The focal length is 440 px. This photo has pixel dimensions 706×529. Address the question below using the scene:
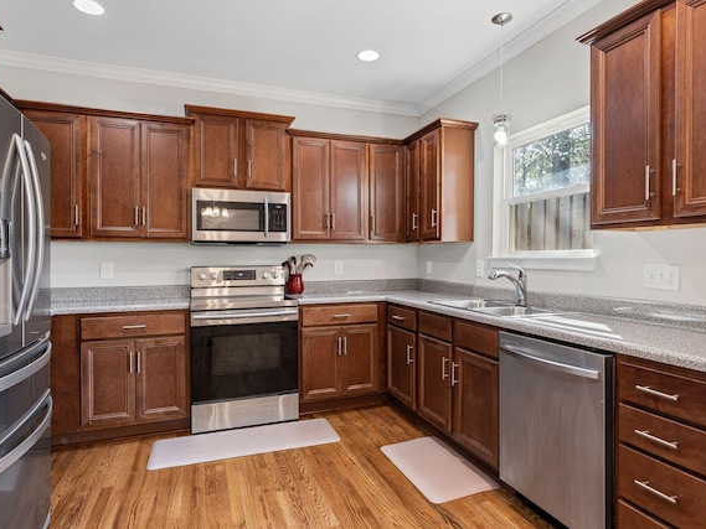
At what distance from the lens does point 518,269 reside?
2.93m

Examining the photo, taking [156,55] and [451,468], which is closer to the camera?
[451,468]

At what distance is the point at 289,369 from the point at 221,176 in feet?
5.10

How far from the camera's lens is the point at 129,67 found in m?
3.45

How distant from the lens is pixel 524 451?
207 centimetres

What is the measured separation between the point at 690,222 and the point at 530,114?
151 cm

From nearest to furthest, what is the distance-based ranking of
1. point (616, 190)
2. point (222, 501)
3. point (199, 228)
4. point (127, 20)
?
point (616, 190) → point (222, 501) → point (127, 20) → point (199, 228)

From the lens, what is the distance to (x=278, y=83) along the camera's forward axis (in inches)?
148

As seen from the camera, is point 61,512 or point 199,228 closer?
point 61,512

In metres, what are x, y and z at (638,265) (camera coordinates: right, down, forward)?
(1.41, 0.01, 2.16)

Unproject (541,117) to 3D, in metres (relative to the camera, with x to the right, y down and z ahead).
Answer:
(1.20, -0.94, 2.79)

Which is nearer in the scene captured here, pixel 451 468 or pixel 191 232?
pixel 451 468

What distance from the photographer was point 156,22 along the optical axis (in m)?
2.77

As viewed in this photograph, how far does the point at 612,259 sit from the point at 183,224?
112 inches

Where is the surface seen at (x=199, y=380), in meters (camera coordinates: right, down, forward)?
(-1.07, 0.81, 3.12)

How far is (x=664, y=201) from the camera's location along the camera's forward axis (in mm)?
1716

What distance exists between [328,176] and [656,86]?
2.48 m

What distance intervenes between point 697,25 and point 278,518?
2.69 meters

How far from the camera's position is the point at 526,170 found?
3.03m

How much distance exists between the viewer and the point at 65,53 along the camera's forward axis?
10.6 feet

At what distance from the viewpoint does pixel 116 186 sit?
321 cm

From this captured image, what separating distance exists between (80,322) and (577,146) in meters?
3.28

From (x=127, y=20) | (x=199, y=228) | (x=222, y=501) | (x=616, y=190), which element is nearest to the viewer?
(x=616, y=190)
